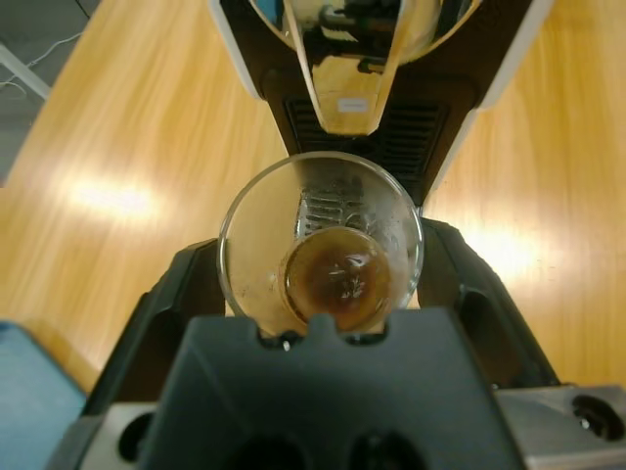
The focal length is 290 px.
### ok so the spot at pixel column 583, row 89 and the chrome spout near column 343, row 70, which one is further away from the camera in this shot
the spot at pixel column 583, row 89

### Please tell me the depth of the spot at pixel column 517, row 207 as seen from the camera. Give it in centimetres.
21.5 cm

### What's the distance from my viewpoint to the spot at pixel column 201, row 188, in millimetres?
256 mm

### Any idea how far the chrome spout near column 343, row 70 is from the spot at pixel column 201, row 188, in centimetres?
21.6 cm

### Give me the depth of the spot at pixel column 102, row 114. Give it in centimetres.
29.7 cm

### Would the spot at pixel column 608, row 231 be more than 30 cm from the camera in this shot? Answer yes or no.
no

